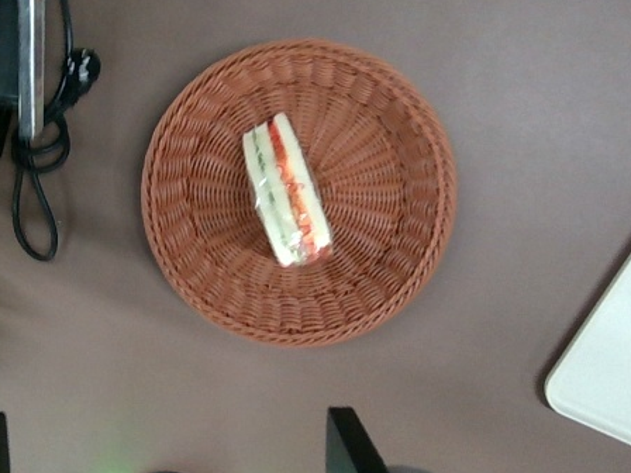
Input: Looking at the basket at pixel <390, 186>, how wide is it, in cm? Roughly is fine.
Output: about 29cm
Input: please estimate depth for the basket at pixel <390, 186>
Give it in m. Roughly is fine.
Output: about 0.54m
